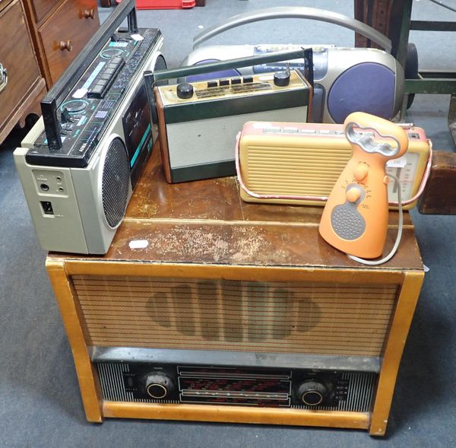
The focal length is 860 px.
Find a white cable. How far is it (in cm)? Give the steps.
Pixel: (397, 237)
Endpoints: (374, 265), (400, 182)
Size in the image = √((400 − 374)² + (265 − 182)²) = 87 px
Real size ≈ 12.8 cm
Depth = focal length × real size / size in the image = 860 × 12.8 / 87 = 126.5 cm
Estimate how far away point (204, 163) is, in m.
1.412
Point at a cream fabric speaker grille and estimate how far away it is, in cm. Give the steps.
Pixel: (234, 314)
Endpoints: (81, 309), (389, 321)
Size in the image = √((389 − 81)² + (321 − 309)²) = 308 px
Real size ≈ 48.7 cm
Depth = focal length × real size / size in the image = 860 × 48.7 / 308 = 136.0 cm
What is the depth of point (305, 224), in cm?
133.9
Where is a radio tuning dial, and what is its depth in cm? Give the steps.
Pixel: (312, 392)
Endpoints: (298, 393), (327, 392)
Size in the image = √((327 − 298)² + (393 − 392)²) = 29 px
Real size ≈ 5.0 cm
Depth = focal length × real size / size in the image = 860 × 5.0 / 29 = 148.3 cm
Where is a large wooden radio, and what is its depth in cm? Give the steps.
Pixel: (235, 312)
Endpoints: (55, 291), (405, 334)
Size in the image = √((405 − 55)² + (334 − 291)²) = 353 px
Real size ≈ 56.1 cm
Depth = focal length × real size / size in the image = 860 × 56.1 / 353 = 136.7 cm
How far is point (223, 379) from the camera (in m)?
1.457
